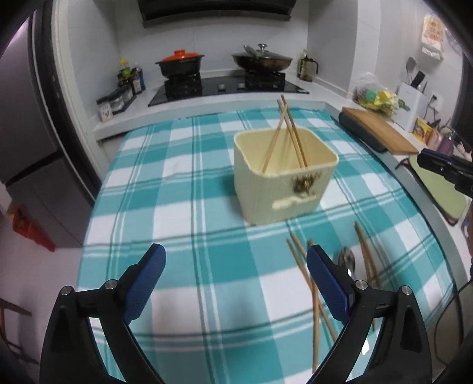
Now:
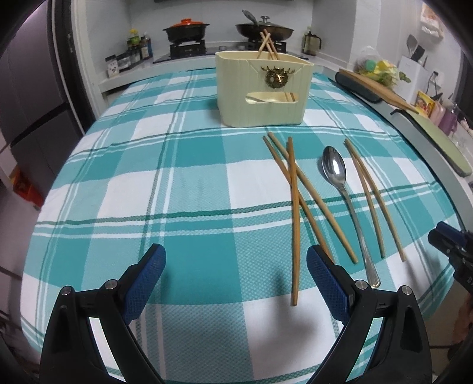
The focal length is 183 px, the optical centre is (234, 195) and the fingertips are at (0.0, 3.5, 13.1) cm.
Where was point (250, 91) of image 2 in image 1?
[277, 198]
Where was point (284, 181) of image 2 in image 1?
[307, 290]
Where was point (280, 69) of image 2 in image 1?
[308, 177]
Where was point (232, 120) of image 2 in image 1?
[256, 220]
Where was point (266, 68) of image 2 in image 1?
[296, 179]
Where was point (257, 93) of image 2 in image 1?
[283, 199]
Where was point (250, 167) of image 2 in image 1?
[279, 279]
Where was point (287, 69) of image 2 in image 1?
[314, 174]
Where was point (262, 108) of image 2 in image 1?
[286, 208]
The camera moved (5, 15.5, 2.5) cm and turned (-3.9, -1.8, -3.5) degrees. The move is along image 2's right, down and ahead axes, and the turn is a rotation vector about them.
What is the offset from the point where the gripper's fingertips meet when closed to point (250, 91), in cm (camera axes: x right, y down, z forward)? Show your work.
Same point in image 1: (277, 198)
Lens distortion: too large to triangulate
Depth ≈ 25.1 cm
Right of the camera ≈ 2.5 cm
Down from the camera ≈ -16.3 cm
From the fingertips = (right, down, depth) - fingertips = (2.5, -16.3, 25.1) - (0.0, 3.5, 13.1) = (2.5, -19.8, 12.0) cm
Would closing now pinch that exact spot? no
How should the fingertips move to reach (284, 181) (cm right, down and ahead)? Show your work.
Same point in image 1: (307, 290)
Lens distortion: too large to triangulate
Depth ≈ 22.3 cm
Right of the camera = (x - centre x) · depth / focal length = (284 - 234) · 22.3 / 183 = 6.1 cm
Down from the camera = (y - centre y) · depth / focal length = (181 - 195) · 22.3 / 183 = -1.7 cm
From the fingertips = (right, down, depth) - fingertips = (6.1, -1.7, 22.3) - (0.0, 3.5, 13.1) = (6.1, -5.2, 9.2) cm
Would closing now pinch that exact spot? no
